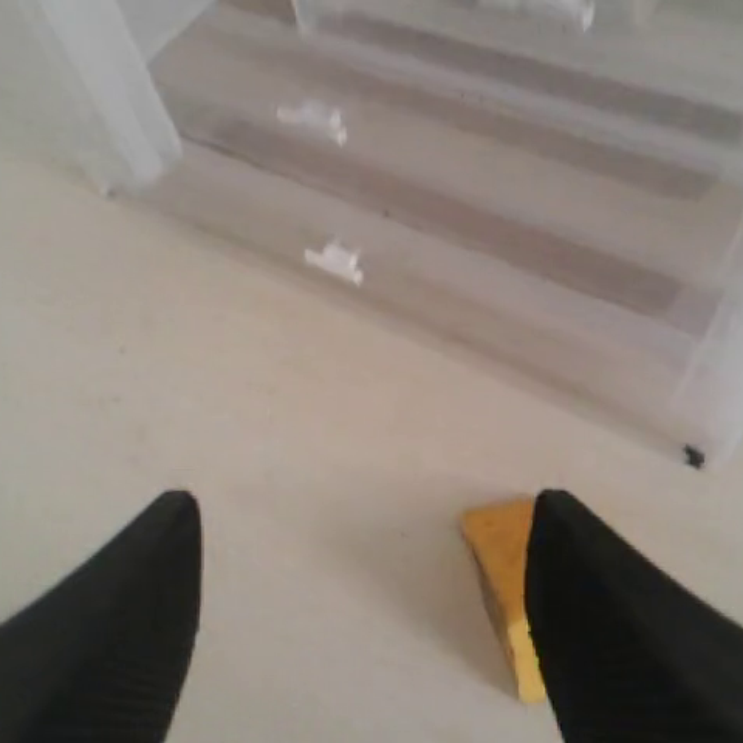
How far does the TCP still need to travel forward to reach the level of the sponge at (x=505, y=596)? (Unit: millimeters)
Approximately 107 millimeters.
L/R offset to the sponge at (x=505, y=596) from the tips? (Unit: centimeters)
Should be 4.6 centimeters to the right.
